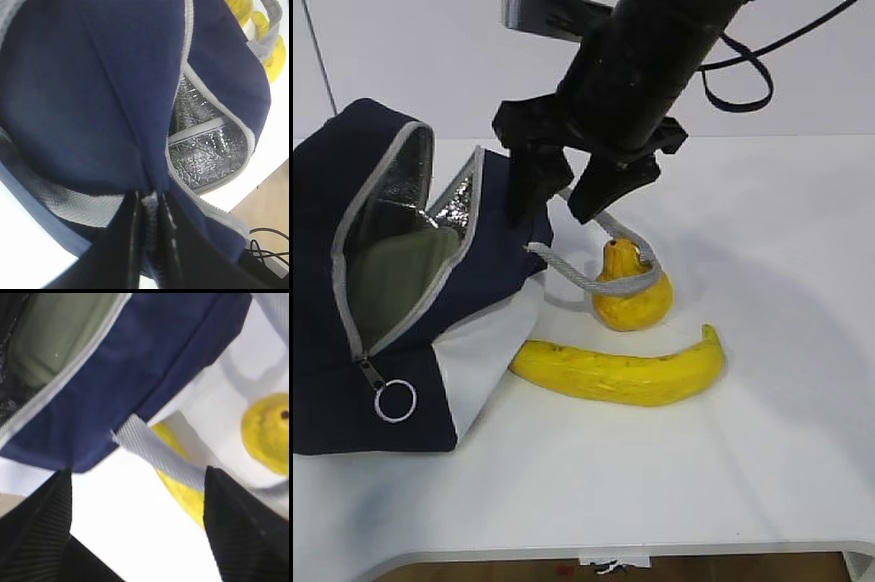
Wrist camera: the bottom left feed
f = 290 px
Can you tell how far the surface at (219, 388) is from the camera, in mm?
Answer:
I'd say 269 millimetres.
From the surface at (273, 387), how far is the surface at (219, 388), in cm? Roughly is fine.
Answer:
My estimate is 4 centimetres.
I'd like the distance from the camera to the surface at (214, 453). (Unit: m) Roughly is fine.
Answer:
Estimated at 0.28 metres.
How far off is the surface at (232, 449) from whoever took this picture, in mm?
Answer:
271 millimetres.
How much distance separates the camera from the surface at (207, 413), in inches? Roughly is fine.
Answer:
About 11 inches from the camera.
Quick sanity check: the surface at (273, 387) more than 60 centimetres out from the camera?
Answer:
no
